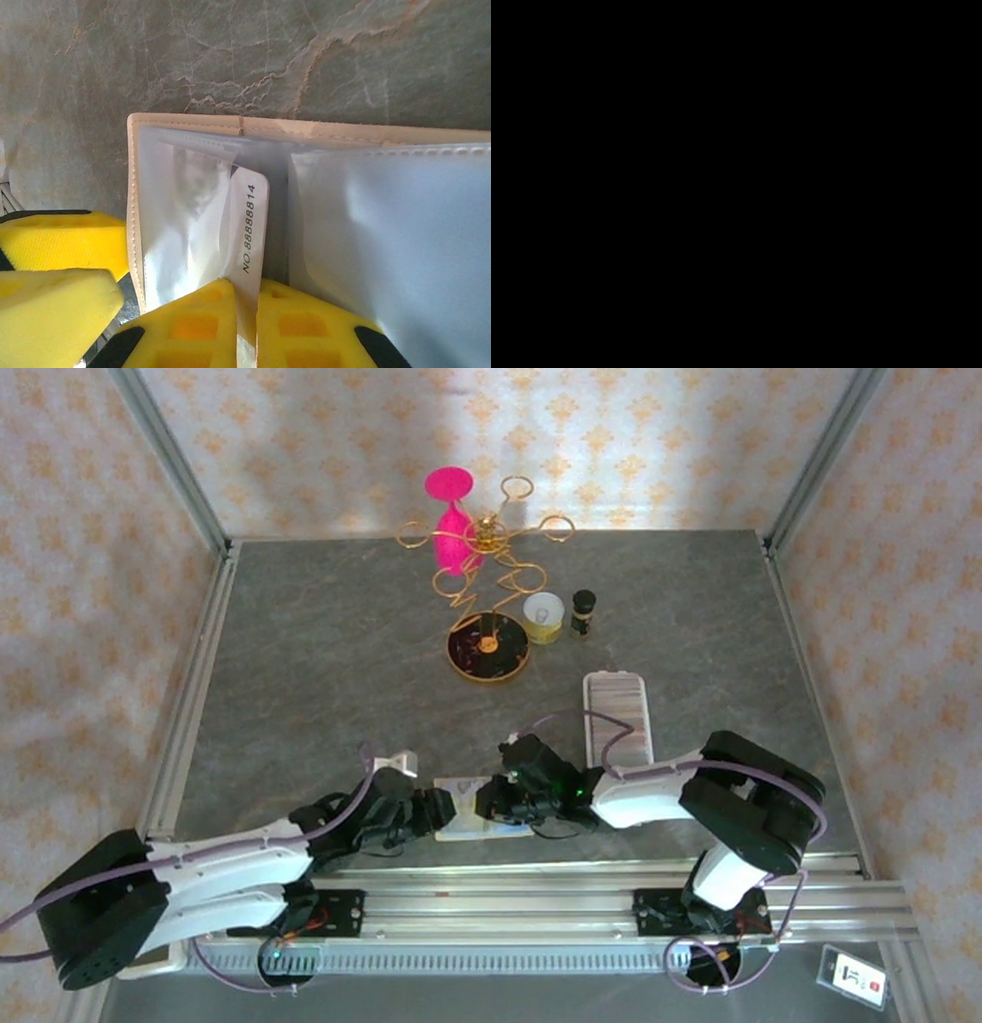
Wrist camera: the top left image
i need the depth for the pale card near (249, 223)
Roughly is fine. 8 cm
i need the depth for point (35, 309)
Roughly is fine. 8 cm
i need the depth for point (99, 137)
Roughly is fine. 18 cm
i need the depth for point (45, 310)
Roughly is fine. 8 cm
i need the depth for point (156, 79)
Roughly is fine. 13 cm
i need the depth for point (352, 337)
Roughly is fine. 6 cm
